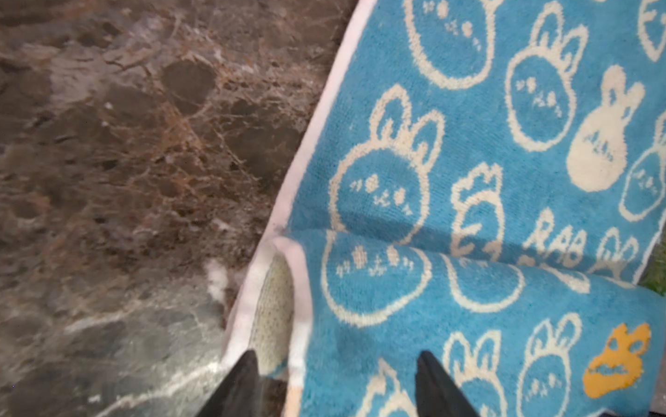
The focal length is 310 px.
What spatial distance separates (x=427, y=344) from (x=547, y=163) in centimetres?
11.1

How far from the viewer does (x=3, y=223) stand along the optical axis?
9.6cm

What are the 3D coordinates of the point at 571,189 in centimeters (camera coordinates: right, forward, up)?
(13.7, 17.8, 1.0)

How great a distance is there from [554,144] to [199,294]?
185 mm

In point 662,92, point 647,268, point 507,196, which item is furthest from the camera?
point 647,268

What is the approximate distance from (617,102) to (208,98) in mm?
223

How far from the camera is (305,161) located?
0.122 meters

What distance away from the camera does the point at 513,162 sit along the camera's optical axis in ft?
0.514

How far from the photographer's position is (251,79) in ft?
0.365

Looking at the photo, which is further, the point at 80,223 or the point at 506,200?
the point at 506,200

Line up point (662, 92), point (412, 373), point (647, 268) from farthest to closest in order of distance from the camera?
point (647, 268) > point (662, 92) > point (412, 373)

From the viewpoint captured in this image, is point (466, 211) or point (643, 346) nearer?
point (466, 211)

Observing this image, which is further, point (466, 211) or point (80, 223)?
point (466, 211)

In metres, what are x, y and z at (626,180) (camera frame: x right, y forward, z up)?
(0.185, 0.195, 0.017)

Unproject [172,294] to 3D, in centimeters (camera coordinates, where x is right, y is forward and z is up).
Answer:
(-5.9, 11.7, -2.9)

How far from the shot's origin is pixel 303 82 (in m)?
0.118

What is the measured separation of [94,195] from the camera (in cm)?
10.2

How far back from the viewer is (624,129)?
0.608ft

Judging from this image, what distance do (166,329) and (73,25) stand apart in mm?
99

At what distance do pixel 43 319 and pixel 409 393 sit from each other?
13.6cm

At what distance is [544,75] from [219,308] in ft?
0.601

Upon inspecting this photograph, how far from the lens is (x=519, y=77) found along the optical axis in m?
0.148

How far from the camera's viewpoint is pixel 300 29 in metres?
0.113
